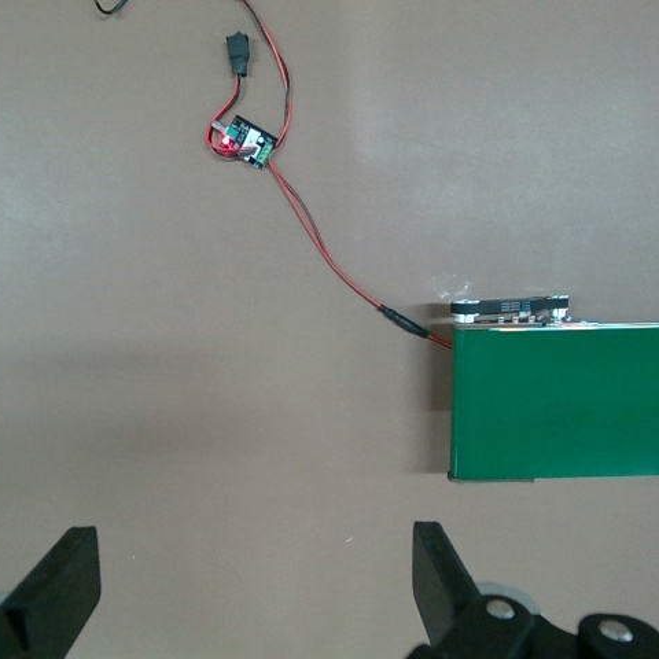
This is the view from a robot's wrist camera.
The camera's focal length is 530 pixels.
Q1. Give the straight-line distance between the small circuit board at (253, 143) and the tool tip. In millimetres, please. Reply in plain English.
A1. The small circuit board at (253, 143) is 449 millimeters away.

